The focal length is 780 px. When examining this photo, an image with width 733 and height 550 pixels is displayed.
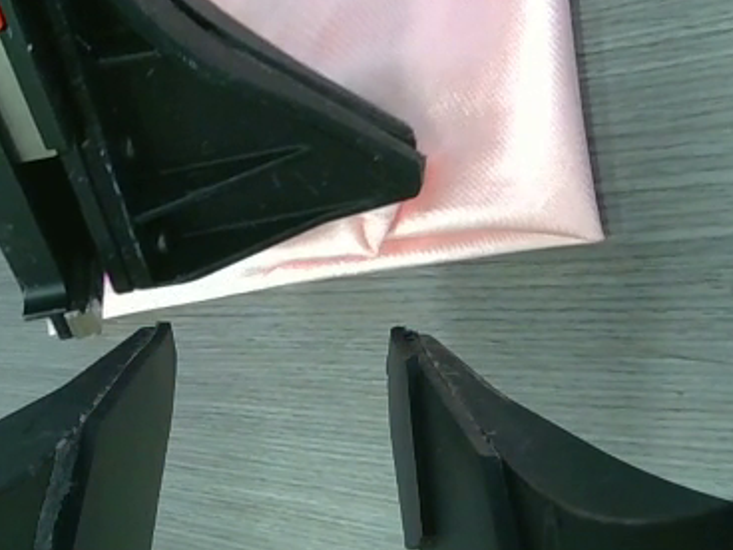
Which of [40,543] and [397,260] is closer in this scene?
[40,543]

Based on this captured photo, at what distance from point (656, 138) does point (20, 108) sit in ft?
0.512

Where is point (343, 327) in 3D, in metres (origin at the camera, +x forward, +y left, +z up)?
(0.257, 0.008, -0.017)

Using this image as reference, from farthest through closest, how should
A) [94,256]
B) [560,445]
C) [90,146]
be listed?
[94,256], [90,146], [560,445]

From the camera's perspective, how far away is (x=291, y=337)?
26.7 cm

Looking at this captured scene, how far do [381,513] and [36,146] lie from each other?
158mm

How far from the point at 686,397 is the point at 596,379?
0.88 inches

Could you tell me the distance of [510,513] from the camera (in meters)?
0.078

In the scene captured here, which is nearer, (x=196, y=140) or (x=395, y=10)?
(x=196, y=140)

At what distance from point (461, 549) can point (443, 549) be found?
0.011 metres

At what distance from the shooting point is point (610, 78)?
0.215 meters

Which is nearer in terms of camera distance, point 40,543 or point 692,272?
point 40,543

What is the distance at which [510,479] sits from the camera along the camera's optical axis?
8.2 centimetres

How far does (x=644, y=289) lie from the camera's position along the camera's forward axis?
211 millimetres

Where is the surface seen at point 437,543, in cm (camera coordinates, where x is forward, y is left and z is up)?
(11.6, -1.0, -3.9)

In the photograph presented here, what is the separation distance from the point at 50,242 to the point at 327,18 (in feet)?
0.436

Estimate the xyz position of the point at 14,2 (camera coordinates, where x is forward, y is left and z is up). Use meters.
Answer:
(0.131, 0.062, 0.048)

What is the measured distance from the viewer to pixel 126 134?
0.562ft

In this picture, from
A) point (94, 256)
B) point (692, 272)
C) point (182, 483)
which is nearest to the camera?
point (94, 256)

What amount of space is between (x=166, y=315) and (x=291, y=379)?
6.3 cm

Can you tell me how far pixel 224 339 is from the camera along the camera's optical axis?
28.2cm

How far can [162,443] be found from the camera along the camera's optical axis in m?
0.138

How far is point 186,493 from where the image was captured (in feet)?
0.955
